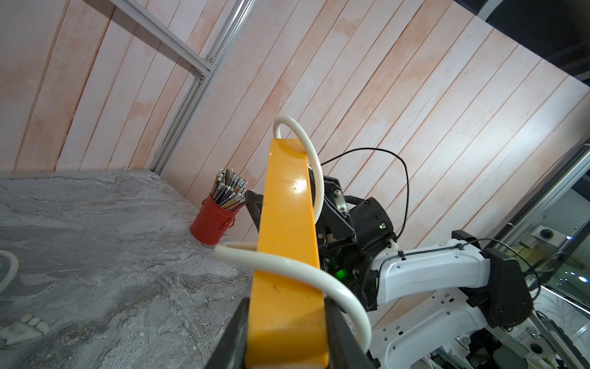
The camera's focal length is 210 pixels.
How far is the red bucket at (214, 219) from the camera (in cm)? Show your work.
Actual span ≈ 11.1 cm
Edge pixels: (200, 241), (221, 207)
Span in the image = √((221 - 200)² + (241 - 207)²) = 40 px
Depth = focal length × actual span / span in the image = 210 × 11.1 / 40 = 58.3 cm
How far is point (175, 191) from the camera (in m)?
0.689
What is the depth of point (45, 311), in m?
0.271
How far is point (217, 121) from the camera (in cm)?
71.3
